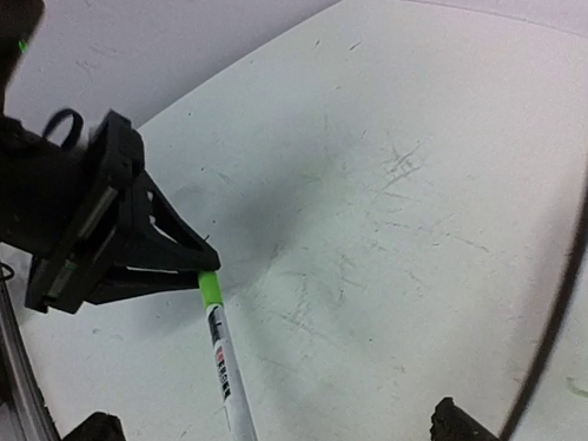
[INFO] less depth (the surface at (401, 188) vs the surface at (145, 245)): The surface at (145, 245)
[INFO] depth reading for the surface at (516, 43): 0.428 metres
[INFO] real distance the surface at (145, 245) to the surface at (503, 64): 0.424 metres
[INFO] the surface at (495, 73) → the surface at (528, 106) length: 0.070 metres
